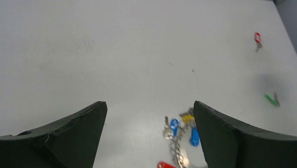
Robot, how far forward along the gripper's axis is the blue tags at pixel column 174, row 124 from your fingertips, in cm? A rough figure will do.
9 centimeters
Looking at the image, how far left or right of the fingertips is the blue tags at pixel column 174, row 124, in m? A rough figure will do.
right 0.06 meters
